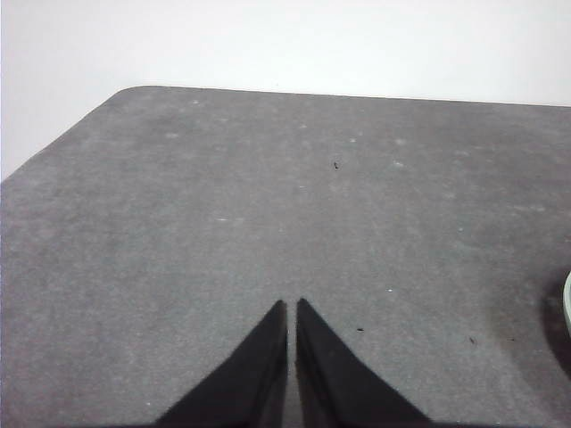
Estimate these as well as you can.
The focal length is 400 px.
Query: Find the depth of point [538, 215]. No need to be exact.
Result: 0.40 m
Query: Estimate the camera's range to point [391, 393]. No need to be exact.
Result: 0.07 m
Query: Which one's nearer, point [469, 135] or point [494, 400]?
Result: Point [494, 400]
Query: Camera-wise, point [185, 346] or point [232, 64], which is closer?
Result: Point [185, 346]
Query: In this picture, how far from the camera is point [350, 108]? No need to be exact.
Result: 0.66 m
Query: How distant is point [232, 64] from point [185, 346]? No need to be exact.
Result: 0.54 m
